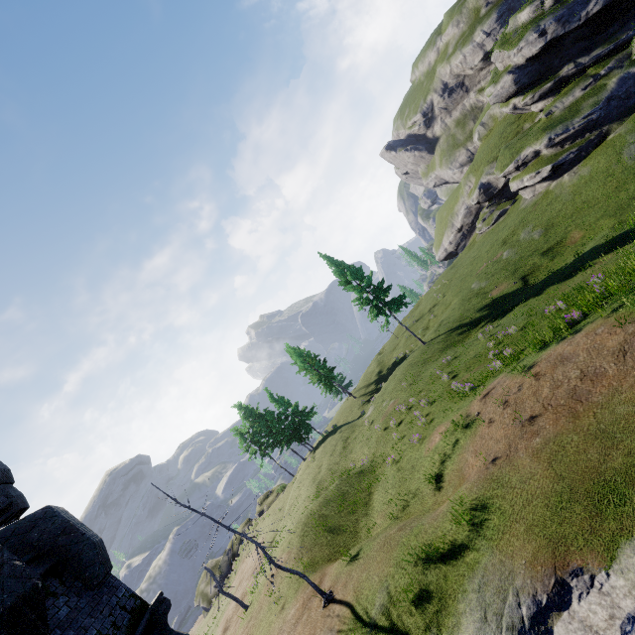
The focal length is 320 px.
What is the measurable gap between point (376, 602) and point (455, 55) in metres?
77.0

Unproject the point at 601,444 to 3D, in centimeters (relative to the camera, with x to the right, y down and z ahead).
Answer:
(795, 357, 888)

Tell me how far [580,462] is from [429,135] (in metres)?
78.2

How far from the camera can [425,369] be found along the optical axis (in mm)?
28719

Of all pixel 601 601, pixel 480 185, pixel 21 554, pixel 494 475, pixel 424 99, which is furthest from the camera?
pixel 424 99

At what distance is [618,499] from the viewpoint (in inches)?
303

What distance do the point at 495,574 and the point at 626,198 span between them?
1254 inches

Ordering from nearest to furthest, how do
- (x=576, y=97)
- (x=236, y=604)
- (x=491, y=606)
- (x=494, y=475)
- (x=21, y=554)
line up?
(x=21, y=554)
(x=491, y=606)
(x=494, y=475)
(x=236, y=604)
(x=576, y=97)

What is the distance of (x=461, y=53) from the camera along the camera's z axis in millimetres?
55656

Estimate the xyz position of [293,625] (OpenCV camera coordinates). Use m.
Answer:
(-1.06, 13.40, 13.81)

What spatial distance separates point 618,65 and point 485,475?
44.2 m

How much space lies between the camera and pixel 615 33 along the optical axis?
32.1 m

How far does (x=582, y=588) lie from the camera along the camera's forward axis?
22.8 feet

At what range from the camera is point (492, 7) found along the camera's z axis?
171 feet

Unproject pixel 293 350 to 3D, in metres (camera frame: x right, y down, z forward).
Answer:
(-3.67, 5.01, 47.88)

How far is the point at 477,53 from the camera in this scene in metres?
54.2

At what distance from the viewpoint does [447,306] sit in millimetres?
40750

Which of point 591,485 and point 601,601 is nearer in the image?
point 601,601

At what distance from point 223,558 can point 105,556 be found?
57341 millimetres

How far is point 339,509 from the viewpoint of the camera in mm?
20156

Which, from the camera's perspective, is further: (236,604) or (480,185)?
(480,185)

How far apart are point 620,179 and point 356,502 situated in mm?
34799

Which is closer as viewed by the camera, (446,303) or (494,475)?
(494,475)
